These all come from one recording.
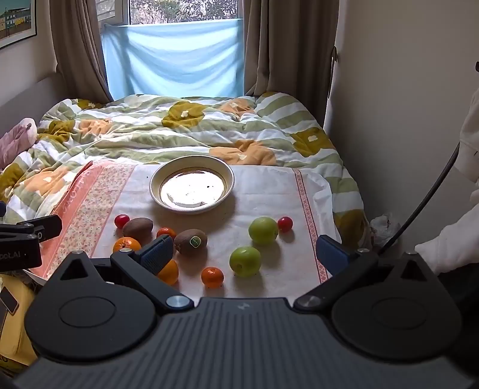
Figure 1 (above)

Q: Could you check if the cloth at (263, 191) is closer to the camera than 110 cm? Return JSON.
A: {"estimate": true}
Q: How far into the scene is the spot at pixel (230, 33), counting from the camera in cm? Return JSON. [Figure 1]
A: {"estimate_cm": 135.9}
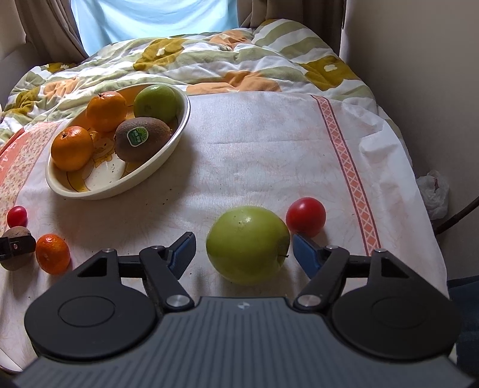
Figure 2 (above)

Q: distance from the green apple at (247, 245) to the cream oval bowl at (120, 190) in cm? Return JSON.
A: {"estimate_cm": 14.2}
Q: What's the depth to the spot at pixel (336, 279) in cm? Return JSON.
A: {"estimate_cm": 6.8}
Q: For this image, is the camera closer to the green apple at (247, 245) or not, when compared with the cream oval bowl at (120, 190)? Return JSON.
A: {"estimate": true}
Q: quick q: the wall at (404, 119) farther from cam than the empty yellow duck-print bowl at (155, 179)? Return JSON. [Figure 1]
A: {"estimate": true}
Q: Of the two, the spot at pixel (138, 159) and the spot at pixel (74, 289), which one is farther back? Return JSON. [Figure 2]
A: {"estimate": "spot at pixel (138, 159)"}
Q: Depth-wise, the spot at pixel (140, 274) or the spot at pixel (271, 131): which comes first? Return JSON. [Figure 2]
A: {"estimate": "spot at pixel (140, 274)"}
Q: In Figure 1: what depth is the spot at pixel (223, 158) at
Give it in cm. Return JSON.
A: {"estimate_cm": 90.9}
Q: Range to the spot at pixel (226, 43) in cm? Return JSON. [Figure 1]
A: {"estimate_cm": 141.0}
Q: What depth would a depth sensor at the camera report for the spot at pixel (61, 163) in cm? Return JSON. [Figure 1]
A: {"estimate_cm": 89.6}
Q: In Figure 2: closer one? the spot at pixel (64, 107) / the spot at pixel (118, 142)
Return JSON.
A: {"estimate": "spot at pixel (118, 142)"}
